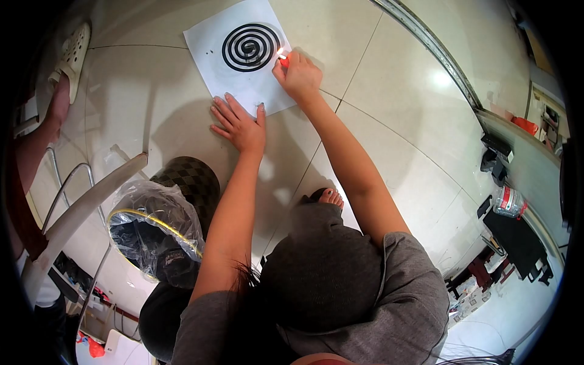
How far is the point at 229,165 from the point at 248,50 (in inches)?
11.58

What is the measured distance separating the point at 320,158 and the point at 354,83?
21.8cm

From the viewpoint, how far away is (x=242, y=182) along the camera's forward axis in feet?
1.079

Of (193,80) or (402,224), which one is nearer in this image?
(402,224)

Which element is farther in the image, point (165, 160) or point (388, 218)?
point (165, 160)

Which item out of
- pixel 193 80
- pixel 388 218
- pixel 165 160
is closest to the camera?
pixel 388 218

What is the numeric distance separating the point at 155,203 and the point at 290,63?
1.147ft

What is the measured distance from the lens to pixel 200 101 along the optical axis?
368 millimetres

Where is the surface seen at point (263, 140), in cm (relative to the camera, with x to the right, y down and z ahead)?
(-5.8, -10.9, 41.2)

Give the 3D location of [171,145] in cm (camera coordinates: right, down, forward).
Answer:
(-31.7, -11.4, 42.0)

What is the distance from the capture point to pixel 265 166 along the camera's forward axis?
492 millimetres

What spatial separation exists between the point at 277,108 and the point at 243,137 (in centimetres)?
10.5

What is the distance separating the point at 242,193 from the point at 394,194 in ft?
1.739

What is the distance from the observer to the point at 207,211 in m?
0.364

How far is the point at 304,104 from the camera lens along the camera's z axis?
35.4cm

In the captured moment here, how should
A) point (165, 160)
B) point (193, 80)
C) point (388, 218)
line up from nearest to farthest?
1. point (388, 218)
2. point (193, 80)
3. point (165, 160)

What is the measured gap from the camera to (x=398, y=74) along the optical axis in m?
0.363

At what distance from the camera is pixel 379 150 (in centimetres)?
48.3

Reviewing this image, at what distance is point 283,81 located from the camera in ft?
1.080

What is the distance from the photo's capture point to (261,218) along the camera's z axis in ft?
2.002

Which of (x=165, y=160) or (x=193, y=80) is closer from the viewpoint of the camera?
(x=193, y=80)

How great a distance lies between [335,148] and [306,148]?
13.7 cm

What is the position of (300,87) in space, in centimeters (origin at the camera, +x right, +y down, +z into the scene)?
(2.4, -20.0, 33.4)
